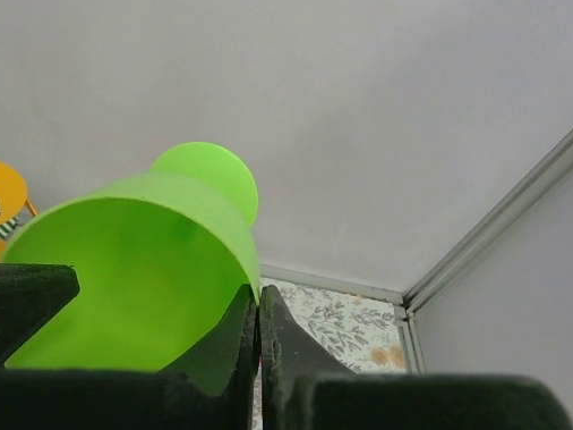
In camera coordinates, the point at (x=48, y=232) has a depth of 13.1 cm.
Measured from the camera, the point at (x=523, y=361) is 57.7 cm away.
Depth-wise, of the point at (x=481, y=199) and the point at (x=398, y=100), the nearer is the point at (x=398, y=100).
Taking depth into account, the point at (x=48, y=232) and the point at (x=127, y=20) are 39.0 cm apart.
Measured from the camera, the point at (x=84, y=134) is 54.9 cm away.
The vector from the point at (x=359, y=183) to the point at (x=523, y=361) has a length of 31.5 cm.
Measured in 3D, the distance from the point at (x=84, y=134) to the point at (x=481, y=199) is 55.0 cm.
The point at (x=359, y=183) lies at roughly 62.2 cm from the camera.
